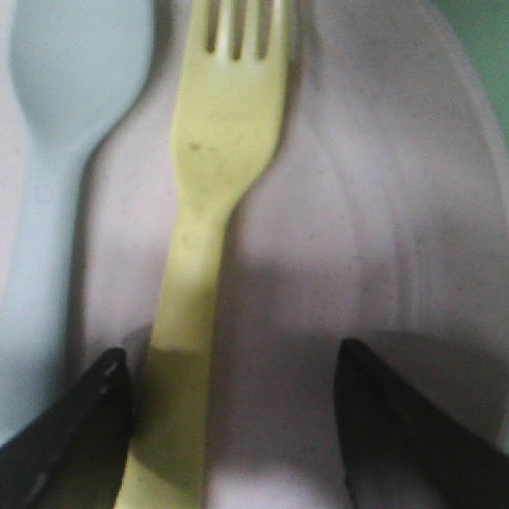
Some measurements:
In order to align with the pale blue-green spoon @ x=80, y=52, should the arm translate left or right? Left.
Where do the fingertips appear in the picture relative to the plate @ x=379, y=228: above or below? Below.
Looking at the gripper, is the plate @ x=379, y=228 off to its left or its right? Right.
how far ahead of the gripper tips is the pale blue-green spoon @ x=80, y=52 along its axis 0.8 in.
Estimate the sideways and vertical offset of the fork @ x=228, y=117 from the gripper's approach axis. Left: 0.1 in and up: 2.2 in.
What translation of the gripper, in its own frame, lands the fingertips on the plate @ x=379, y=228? Right: 1.2 in, up: 1.2 in and forward: 0.6 in.
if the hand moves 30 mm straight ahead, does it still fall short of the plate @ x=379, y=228 Nope.
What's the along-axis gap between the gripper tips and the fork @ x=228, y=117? 0.6 in.
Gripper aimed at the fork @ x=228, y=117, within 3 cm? Nope.
